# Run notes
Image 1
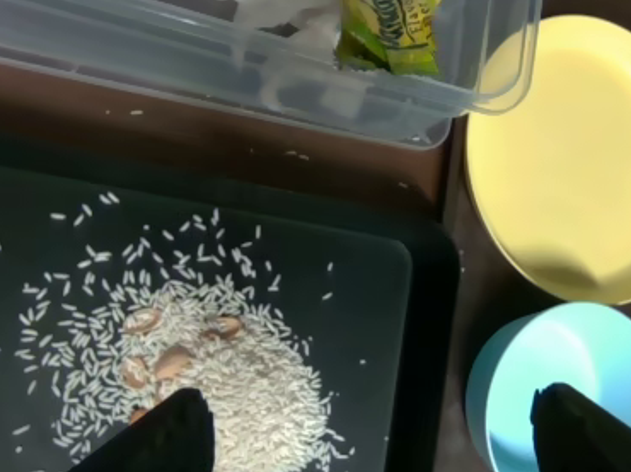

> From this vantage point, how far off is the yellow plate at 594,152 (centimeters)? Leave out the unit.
36.8
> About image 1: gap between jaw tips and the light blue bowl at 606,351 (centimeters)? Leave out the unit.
27.9
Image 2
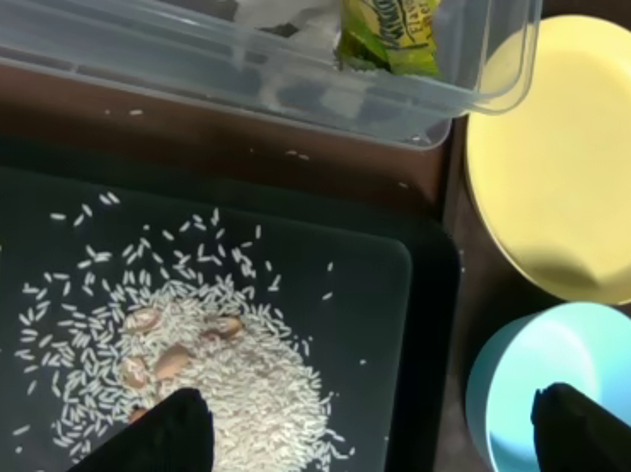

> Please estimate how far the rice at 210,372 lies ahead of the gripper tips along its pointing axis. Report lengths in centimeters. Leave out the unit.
14.5
